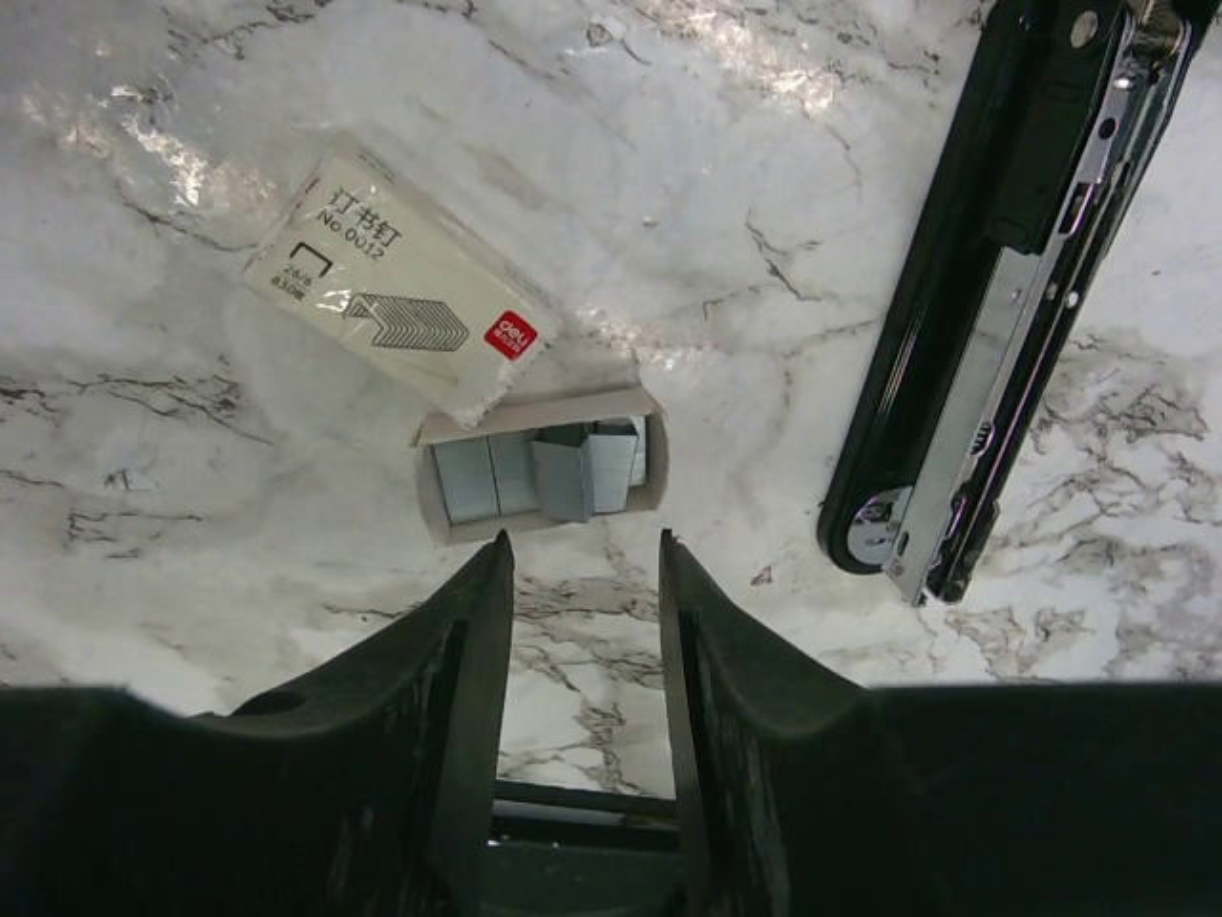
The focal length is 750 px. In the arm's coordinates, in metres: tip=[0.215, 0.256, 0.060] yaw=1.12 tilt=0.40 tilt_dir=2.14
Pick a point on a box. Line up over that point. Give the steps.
Box: at (631, 402)
Spot straight below the gripper: (559, 476)
Gap right in the image: about 0.019 m
Gap up in the image: about 0.015 m
Image right, in the arm's axes = (cos(yaw), sin(yaw)) = (cos(1.12), sin(1.12)) = (0.436, 0.900)
Image up, in the arm's axes = (-sin(yaw), cos(yaw)) = (-0.900, 0.436)
Move = gap right * image right + gap up * image up = 0.019 * (0.436, 0.900) + 0.015 * (-0.900, 0.436) = (-0.005, 0.024) m
Target = tip + move = (0.215, 0.256) + (-0.005, 0.024) = (0.210, 0.280) m
Distance to move = sqrt((-0.005)^2 + 0.024^2) = 0.025 m
Lined up before moving (within 0.02 m)? 0.025 >= 0.02, so no
